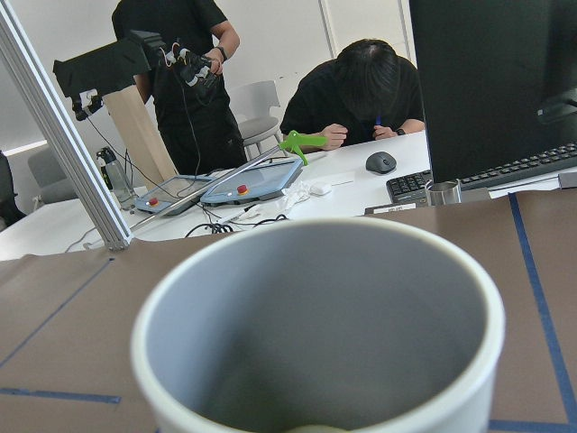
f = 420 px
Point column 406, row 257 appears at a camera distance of 4.5 in.
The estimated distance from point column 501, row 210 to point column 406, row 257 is 23.3 in.
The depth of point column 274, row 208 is 45.1 in.
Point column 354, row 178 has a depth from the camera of 46.1 in.
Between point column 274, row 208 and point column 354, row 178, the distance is 9.5 in.
